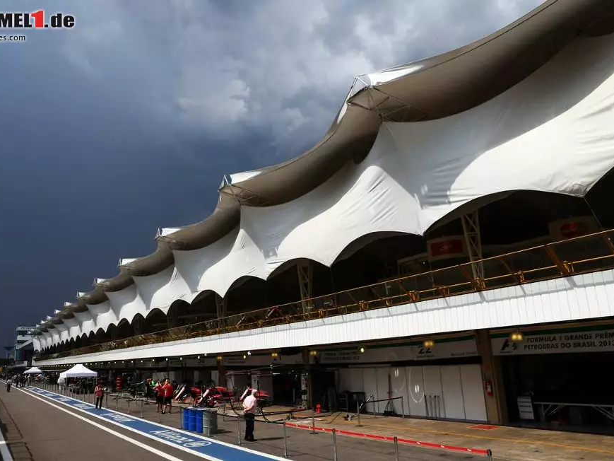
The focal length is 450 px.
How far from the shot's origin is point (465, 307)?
1605 cm

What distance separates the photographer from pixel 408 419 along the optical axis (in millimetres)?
21194

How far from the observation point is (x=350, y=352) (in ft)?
81.8

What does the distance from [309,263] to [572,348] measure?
14.3 m

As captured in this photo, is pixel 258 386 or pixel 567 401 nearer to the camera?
pixel 567 401

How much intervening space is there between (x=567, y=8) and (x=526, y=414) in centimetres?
1506

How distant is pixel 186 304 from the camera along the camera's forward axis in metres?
50.5

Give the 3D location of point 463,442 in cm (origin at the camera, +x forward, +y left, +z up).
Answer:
(1485, -506, -687)

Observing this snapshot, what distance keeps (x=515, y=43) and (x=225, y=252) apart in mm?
23103

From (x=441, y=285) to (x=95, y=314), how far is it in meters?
63.6

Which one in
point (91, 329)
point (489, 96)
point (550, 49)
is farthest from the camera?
point (91, 329)

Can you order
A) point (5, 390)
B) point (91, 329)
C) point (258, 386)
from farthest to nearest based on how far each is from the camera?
point (91, 329)
point (5, 390)
point (258, 386)

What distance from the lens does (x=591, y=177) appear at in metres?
13.4

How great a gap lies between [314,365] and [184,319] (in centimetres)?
3070

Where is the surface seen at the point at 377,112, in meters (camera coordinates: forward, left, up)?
(20.06, -3.10, 5.20)

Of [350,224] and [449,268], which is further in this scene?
[350,224]

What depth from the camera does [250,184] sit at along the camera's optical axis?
28680 mm

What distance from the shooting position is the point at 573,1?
15172 millimetres

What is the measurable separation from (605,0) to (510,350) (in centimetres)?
1271

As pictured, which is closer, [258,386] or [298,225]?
[298,225]

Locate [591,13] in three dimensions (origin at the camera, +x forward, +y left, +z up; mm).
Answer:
(15789, -9670, 7406)

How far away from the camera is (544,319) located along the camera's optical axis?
1385 cm

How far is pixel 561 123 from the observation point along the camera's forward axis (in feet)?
47.4
